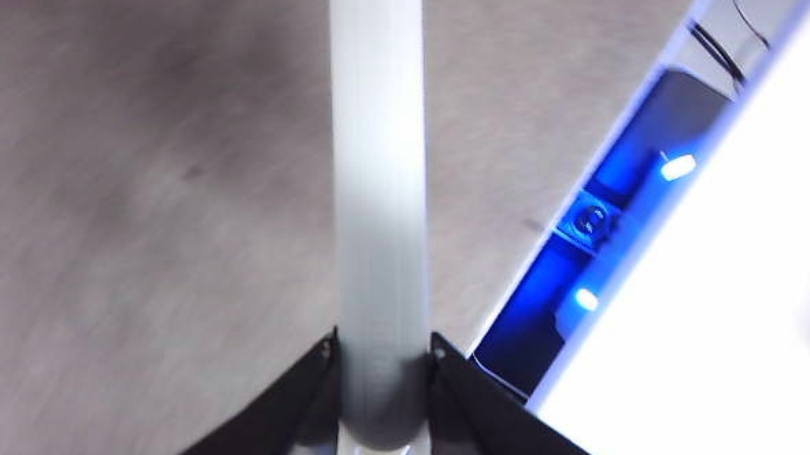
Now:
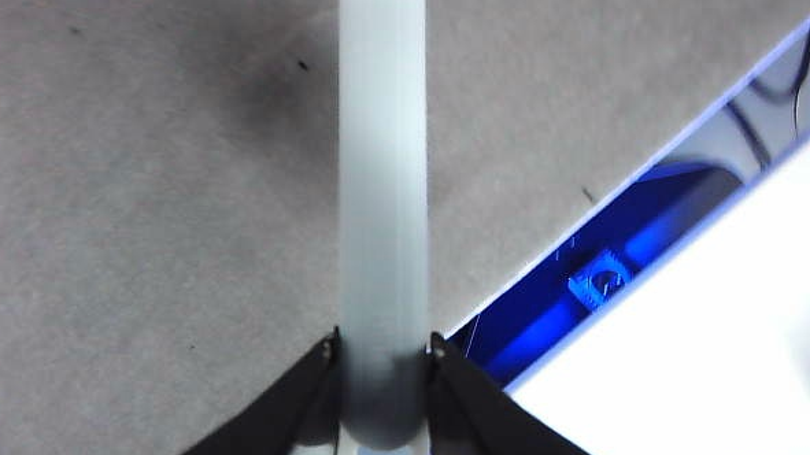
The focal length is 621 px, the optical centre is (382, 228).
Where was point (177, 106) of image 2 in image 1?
[69, 252]
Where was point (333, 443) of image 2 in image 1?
moved
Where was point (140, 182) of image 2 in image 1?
[56, 346]
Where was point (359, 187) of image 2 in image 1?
moved
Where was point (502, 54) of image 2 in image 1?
hidden
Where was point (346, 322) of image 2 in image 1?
moved
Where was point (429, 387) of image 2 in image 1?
on the gripper
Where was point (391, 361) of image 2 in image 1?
moved
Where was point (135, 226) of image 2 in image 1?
[65, 394]
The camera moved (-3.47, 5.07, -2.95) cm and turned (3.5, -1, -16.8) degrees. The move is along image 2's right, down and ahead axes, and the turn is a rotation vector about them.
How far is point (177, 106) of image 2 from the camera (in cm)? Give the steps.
Same point in image 1: (69, 252)
Lens distortion: small
Without the rotation = (69, 252) rotated by (-3.5, 1, 16.8) degrees = (83, 200)
Parallax in x = 83 − 177 = -94 px
Pixels from centre = 83 − 382 = -299 px
Depth = (focal length × move right − pixels from centre × move ahead) / parallax = (621 × (-3.47) − (-299) × (-2.95)) / (-94) = (-2154.87 − 882.05) / (-94) = -3036.92 / (-94) = 32.3 cm
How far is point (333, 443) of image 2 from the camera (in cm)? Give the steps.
Same point in image 1: it moved, so can't triangulate
Estimated depth ≈ 11.7 cm
